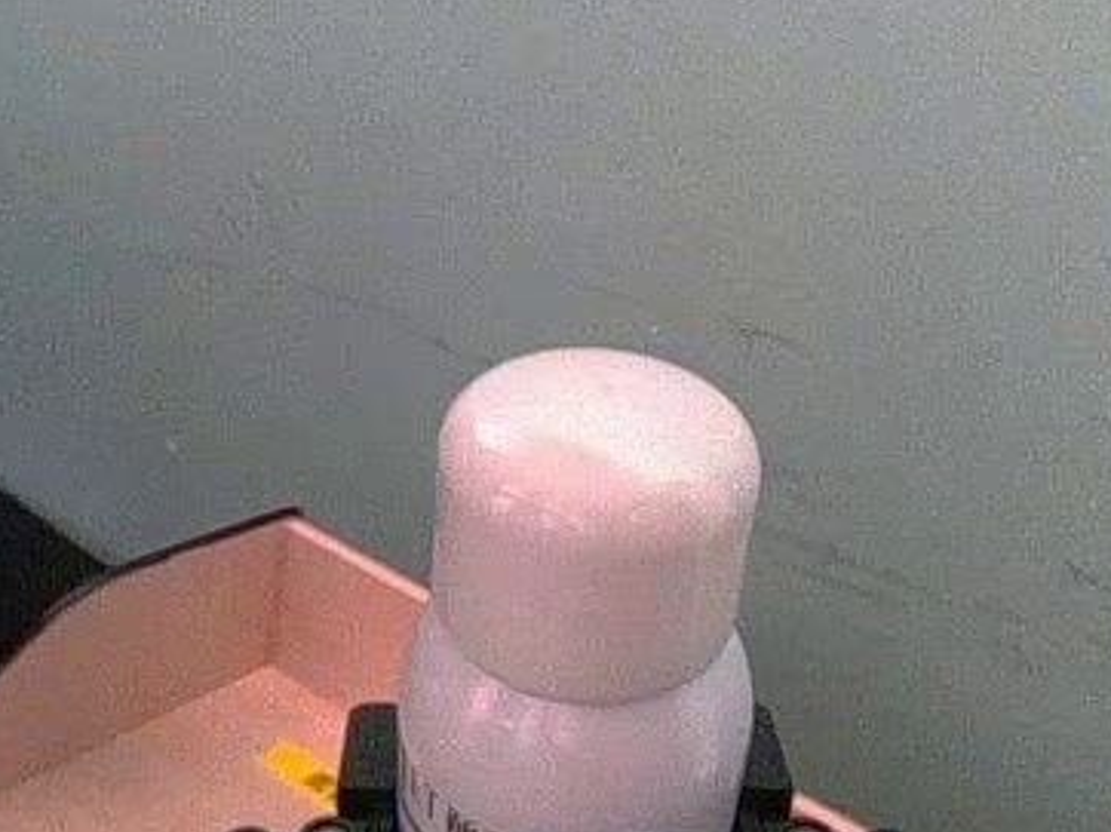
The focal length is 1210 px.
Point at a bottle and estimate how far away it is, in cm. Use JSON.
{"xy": [575, 698], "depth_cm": 12.1}
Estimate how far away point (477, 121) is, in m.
0.42
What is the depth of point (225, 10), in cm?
49.5
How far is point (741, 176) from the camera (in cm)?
36.4
